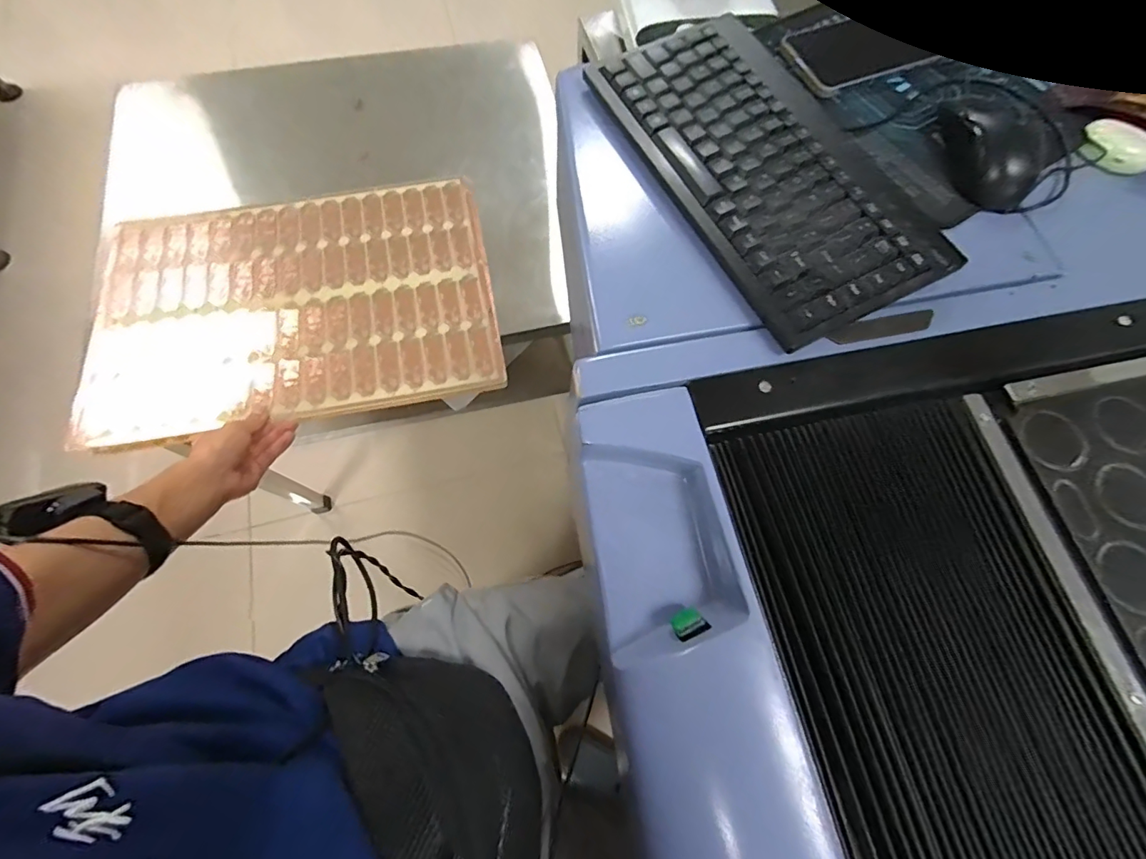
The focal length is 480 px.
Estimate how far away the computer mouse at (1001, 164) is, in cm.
38.2
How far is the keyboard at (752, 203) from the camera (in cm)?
36.7
